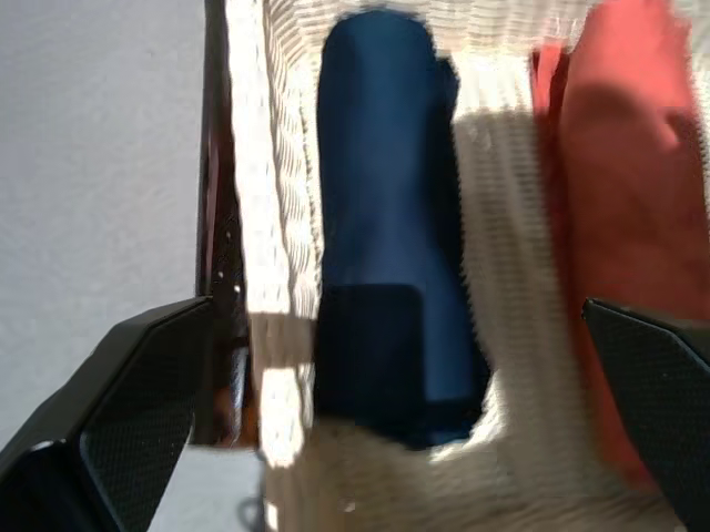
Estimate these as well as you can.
Looking at this photo, what's the depth of the spot at pixel (x=665, y=19)? Answer: Roughly 0.217 metres.
Looking at this photo, what's the depth of the spot at pixel (x=274, y=71)? Answer: Roughly 0.210 metres.
Looking at this photo, what's the depth of the spot at pixel (x=180, y=319)? Answer: Roughly 0.094 metres.
Looking at this photo, what's the depth of the spot at pixel (x=594, y=39)? Answer: Roughly 0.223 metres.
Looking at this photo, what's the depth of the spot at pixel (x=275, y=374)? Answer: Roughly 0.168 metres.
Looking at this photo, what's the depth of the spot at pixel (x=172, y=184)? Answer: Roughly 0.264 metres.
How far does the spot at pixel (x=606, y=169) lie from the point of view of this shot? Answer: 0.219 metres or so.
dist the spot at pixel (x=274, y=71) to the spot at pixel (x=665, y=19)? Answer: ~0.199 metres
